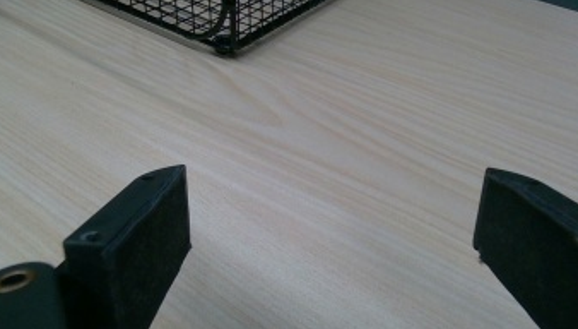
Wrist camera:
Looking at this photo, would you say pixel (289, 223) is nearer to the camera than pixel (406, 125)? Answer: yep
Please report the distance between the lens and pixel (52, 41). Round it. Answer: ~23 centimetres
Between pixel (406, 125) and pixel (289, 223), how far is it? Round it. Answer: ~9 centimetres
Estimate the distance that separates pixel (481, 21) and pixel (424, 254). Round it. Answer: ~27 centimetres
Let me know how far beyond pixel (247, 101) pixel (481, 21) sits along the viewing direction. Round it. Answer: ~12 centimetres
